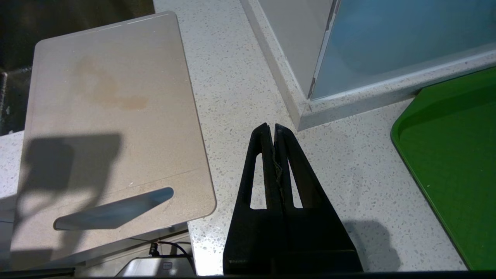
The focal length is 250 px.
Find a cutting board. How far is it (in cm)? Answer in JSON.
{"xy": [112, 116], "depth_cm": 40.0}
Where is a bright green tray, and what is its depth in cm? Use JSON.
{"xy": [453, 162], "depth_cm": 33.9}
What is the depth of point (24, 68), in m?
0.748
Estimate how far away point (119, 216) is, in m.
0.334
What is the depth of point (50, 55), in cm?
45.8
